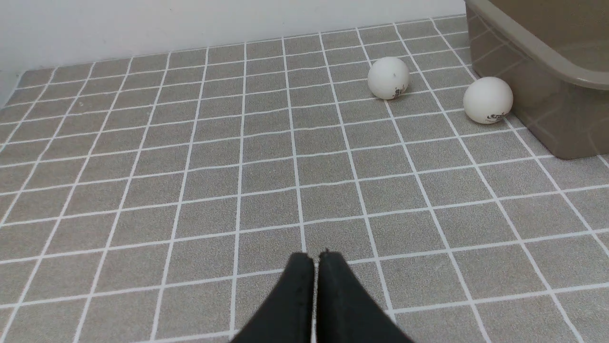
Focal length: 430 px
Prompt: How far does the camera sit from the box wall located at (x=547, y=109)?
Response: ~32.0 cm

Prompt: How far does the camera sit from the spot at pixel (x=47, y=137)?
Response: ~42.3 cm

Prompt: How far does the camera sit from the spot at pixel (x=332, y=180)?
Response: ~34.4 cm

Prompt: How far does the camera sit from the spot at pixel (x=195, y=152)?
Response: ~38.7 cm

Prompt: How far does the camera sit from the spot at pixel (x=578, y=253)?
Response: ~27.5 cm

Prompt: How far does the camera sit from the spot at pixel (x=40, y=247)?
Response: ~31.4 cm

